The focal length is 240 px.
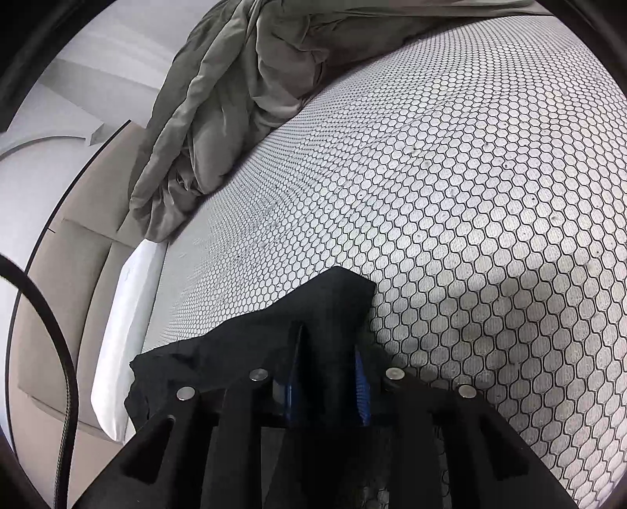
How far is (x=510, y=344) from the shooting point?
0.263 ft

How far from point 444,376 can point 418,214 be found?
0.10 metres

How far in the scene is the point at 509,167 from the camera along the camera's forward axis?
10.8 centimetres

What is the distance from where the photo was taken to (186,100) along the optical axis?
0.990 feet

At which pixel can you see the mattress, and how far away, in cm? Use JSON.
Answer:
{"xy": [489, 204], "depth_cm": 11.2}

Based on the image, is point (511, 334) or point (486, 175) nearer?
point (511, 334)

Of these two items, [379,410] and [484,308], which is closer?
[379,410]

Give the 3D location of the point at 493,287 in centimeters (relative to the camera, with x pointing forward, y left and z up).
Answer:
(9.6, -8.7, -1.1)

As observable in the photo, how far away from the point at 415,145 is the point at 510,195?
0.09 metres

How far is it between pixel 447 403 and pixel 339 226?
14.7 cm

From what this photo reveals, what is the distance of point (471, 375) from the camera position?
0.286ft

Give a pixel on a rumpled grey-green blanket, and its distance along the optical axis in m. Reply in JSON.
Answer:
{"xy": [234, 98], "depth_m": 0.343}

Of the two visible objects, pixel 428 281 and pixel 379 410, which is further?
pixel 428 281

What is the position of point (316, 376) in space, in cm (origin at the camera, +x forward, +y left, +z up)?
(11.2, 0.0, -5.5)

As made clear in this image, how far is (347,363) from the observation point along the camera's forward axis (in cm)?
11.4

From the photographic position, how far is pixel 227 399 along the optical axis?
0.221 ft

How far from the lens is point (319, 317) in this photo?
0.13m

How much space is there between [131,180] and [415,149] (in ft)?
1.86

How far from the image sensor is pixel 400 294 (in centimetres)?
13.0
